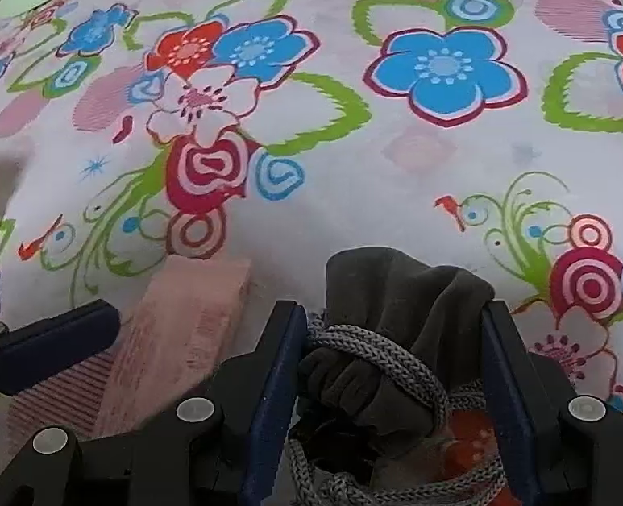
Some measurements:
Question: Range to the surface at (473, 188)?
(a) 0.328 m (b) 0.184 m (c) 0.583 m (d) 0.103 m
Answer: (b)

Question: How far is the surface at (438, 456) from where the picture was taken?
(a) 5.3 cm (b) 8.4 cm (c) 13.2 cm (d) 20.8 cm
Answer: (c)

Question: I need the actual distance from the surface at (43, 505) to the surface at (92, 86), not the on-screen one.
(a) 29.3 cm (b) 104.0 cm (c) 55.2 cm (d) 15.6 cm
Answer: (a)

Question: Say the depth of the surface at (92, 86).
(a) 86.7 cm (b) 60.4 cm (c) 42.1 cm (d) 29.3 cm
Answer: (d)

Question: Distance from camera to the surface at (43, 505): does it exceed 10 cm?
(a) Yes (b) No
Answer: (b)

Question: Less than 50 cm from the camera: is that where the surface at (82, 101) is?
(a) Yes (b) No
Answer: (a)

